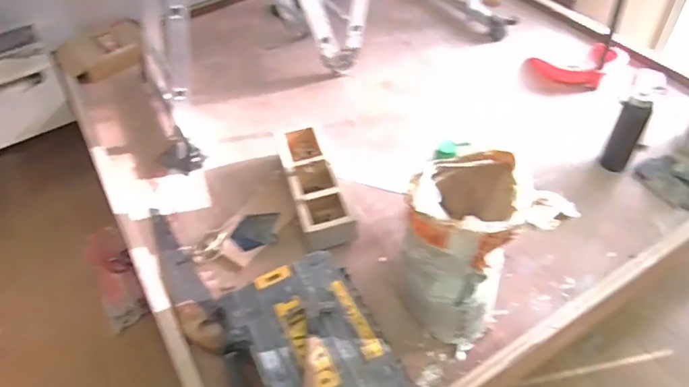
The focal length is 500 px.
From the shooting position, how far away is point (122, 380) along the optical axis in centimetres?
153.5

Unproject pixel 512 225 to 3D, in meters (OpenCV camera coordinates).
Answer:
(0.304, 0.058, 0.904)

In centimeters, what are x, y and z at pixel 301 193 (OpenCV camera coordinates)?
(-11.9, -0.1, 136.8)

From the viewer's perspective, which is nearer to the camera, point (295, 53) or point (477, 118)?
point (477, 118)

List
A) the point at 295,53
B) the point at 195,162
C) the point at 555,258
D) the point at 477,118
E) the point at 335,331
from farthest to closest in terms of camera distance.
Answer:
the point at 295,53, the point at 477,118, the point at 195,162, the point at 555,258, the point at 335,331

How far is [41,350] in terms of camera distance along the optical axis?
1.636 metres

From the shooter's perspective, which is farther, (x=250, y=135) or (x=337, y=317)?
(x=250, y=135)

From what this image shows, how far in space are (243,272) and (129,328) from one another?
23.67 inches

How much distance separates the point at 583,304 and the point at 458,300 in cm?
36.2

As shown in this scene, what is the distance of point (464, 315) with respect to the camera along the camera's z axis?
107.5 centimetres

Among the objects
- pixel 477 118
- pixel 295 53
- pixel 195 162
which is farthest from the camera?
pixel 295 53

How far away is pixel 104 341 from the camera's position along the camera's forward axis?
1637 mm

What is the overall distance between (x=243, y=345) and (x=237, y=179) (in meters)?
0.617

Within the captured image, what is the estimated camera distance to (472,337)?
1153 mm

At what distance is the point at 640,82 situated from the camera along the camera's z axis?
1663 mm

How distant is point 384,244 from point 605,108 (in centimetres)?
90.3

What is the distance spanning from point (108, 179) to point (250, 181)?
45.7cm

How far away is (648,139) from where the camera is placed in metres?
1.474

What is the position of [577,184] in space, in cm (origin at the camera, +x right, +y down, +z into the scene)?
(67.6, -2.6, 145.2)

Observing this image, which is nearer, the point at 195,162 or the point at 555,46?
the point at 195,162

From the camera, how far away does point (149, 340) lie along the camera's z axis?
161.0 cm

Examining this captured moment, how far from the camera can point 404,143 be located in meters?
1.742

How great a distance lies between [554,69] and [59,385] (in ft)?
6.381
